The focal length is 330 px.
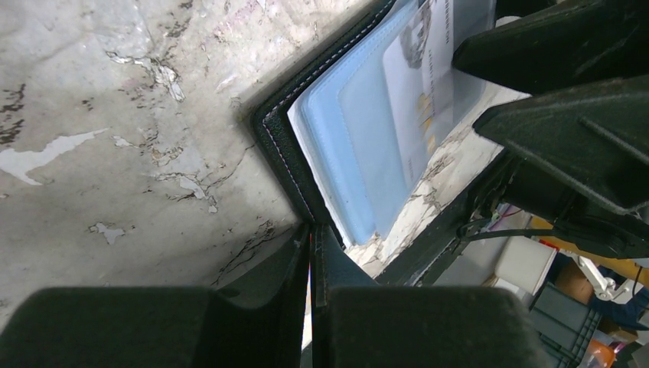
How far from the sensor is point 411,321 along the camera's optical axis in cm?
3.2

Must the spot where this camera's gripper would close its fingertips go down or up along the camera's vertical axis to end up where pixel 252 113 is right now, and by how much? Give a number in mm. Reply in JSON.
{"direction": "up", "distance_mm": 42}

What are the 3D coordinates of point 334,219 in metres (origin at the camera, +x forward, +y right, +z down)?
(0.146, 0.003, 0.014)

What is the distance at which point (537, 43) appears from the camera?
0.498 ft

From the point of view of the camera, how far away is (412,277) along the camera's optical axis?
306mm

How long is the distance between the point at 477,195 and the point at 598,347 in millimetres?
2585

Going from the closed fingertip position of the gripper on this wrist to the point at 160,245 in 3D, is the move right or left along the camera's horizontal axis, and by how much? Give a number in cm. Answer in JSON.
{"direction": "left", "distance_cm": 4.3}

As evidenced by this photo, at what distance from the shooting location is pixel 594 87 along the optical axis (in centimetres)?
11.9

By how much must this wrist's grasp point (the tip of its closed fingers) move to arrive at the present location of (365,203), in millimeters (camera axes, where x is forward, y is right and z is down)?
(6, 25, -11)

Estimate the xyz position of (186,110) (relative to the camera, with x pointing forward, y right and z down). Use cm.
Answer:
(8.8, -3.7, -2.1)

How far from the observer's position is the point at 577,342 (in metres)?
2.061

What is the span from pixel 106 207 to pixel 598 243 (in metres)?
0.385

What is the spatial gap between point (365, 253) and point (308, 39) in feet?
0.460

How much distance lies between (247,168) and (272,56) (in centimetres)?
3.6

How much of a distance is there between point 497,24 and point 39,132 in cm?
21.8

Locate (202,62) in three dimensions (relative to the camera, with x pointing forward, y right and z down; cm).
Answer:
(8.5, -3.2, -3.2)

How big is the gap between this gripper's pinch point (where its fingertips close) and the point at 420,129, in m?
0.074

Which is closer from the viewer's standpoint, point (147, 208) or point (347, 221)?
point (147, 208)

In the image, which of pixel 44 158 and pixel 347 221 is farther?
pixel 347 221

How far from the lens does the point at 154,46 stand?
0.248 feet

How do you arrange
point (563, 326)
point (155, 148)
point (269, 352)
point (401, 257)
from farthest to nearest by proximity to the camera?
point (563, 326) → point (401, 257) → point (155, 148) → point (269, 352)

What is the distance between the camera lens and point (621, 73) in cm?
16.2

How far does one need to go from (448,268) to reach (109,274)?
1.234 feet

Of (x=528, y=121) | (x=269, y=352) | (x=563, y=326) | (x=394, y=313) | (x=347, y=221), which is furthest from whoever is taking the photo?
(x=563, y=326)

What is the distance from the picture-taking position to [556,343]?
207.7 cm

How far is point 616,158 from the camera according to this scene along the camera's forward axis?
0.137m
